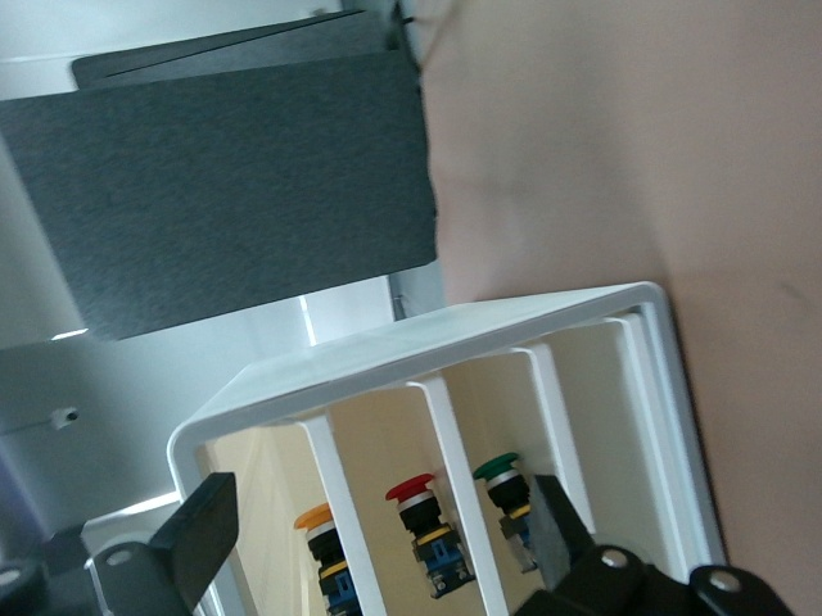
Prompt: Follow the gripper's pointing line: does it get within 2 inches of the red-capped button near column 411, row 494? True or false?
Response: false

Prompt: Relative to my gripper, is the green-capped button near column 497, row 469 on the left or the right?
Response: right

Prompt: Report the distance the green-capped button near column 497, row 469 lies ahead of the fingertips along the gripper's heading. Give it in inches. Number only.
Response: 7.9

